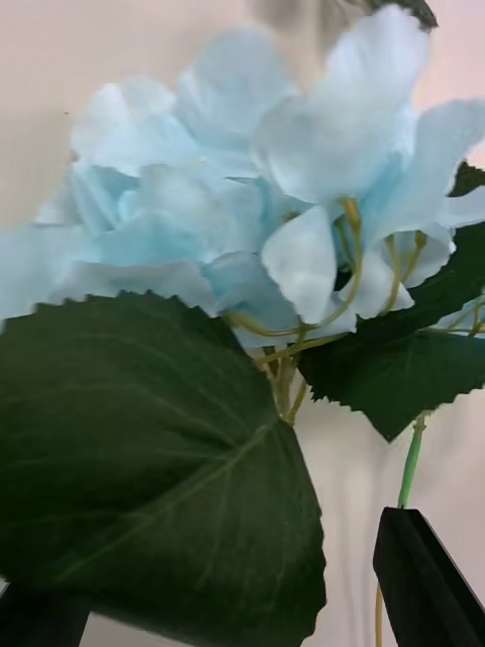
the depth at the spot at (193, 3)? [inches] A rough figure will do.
It's roughly 6 in from the lens.

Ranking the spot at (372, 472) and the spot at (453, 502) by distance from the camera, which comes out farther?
My answer is the spot at (453, 502).

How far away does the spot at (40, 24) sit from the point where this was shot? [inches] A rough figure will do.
About 5 in from the camera.

